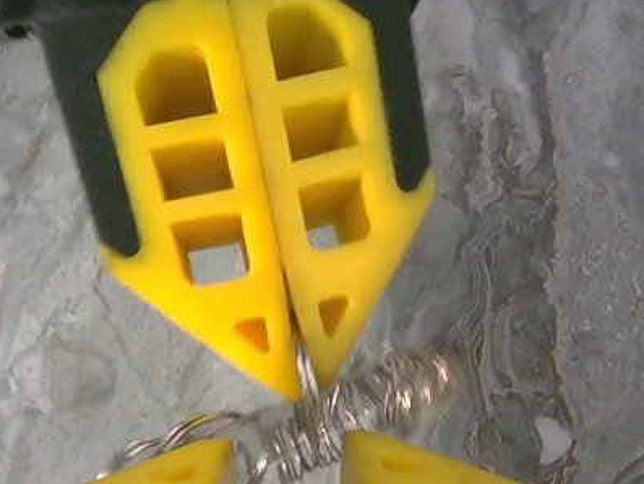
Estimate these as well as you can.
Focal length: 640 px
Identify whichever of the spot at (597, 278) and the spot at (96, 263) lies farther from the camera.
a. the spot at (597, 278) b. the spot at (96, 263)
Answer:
a
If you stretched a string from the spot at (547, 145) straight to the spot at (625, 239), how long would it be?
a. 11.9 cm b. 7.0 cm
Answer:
b
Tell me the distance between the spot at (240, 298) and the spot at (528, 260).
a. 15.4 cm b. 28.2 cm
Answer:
b
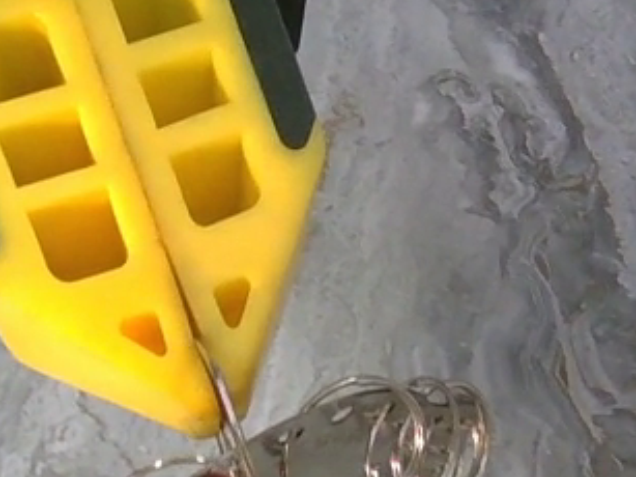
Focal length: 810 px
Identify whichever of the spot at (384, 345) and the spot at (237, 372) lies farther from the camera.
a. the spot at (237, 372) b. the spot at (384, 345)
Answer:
b
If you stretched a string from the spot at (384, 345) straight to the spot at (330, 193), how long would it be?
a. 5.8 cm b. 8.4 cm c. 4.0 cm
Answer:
b
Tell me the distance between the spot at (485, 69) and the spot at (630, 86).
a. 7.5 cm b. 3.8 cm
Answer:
a
